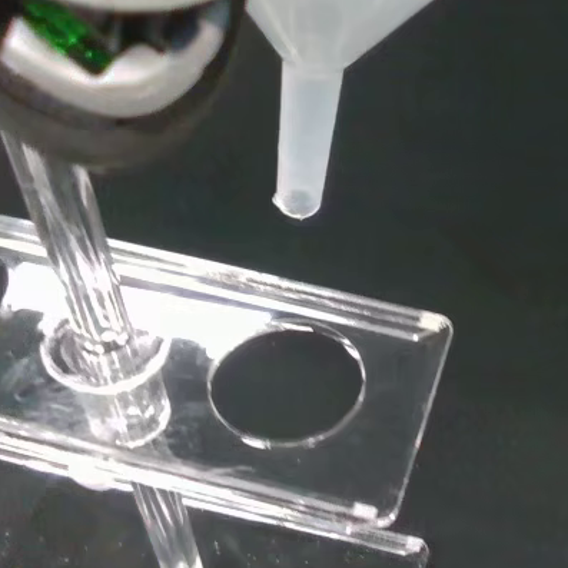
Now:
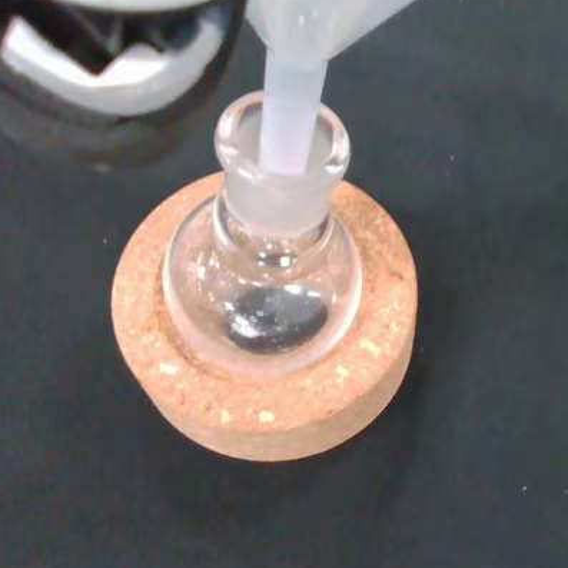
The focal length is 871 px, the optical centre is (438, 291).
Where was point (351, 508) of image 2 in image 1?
out of view
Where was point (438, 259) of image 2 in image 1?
out of view
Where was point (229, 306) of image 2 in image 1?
out of view
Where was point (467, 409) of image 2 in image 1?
out of view
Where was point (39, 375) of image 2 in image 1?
out of view
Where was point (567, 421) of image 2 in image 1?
out of view
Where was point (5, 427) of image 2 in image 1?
out of view
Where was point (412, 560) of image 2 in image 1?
out of view
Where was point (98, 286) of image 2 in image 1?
out of view
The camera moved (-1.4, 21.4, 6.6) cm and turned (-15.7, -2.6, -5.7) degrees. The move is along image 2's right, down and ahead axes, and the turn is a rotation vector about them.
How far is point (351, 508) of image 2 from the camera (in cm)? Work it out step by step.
In image 1: out of view, so can't triangulate
Estimated depth ≈ 23.3 cm
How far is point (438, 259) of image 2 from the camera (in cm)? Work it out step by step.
In image 1: out of view, so can't triangulate
Estimated depth ≈ 26.8 cm
